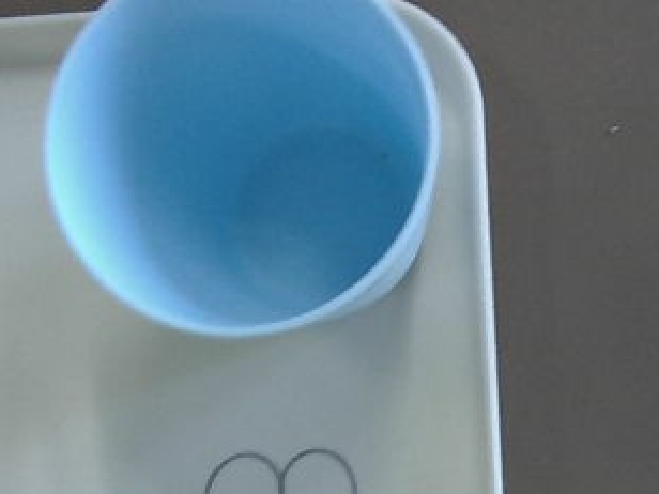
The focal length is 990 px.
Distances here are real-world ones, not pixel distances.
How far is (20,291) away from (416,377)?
114mm

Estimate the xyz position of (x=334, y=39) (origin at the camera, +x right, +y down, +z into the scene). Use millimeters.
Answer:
(1, -46, 222)

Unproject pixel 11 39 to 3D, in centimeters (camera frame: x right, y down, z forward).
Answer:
(-9.0, -5.9, 29.5)

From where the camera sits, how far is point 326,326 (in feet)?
0.88

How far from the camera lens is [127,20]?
0.668 ft

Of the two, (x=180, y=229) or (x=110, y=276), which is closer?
(x=110, y=276)

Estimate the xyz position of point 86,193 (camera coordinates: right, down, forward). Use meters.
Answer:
(-0.049, -0.011, 0.207)

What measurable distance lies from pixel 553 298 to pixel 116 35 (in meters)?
0.13

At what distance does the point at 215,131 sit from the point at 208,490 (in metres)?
0.10

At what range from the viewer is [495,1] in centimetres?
27.4

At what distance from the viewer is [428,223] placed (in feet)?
0.86

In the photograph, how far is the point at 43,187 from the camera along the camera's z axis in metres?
0.29

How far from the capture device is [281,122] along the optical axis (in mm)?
267

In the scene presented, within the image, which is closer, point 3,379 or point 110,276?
point 110,276

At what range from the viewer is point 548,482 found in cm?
25.2

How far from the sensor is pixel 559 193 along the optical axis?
26.3 centimetres

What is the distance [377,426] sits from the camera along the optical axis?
26.1 centimetres

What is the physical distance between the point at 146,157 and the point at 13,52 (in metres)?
0.09

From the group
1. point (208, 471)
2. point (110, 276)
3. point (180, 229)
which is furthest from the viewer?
point (208, 471)

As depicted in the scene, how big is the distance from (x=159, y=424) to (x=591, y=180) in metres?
0.14

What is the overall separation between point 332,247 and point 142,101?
2.71 inches

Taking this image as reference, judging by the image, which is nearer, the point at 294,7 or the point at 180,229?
the point at 294,7

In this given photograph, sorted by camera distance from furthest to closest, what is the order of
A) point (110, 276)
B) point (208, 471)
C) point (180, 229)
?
point (208, 471) → point (180, 229) → point (110, 276)
